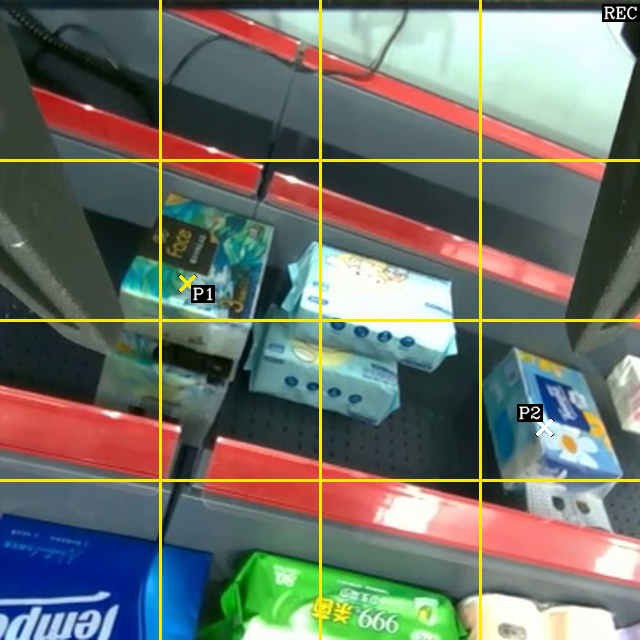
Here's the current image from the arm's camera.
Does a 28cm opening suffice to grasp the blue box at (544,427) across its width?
Yes.
